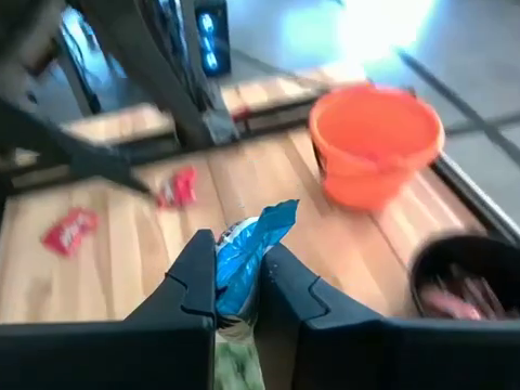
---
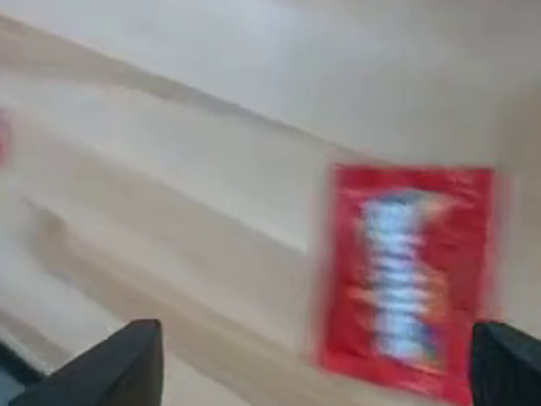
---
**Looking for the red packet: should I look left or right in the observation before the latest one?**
left

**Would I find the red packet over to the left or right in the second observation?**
right

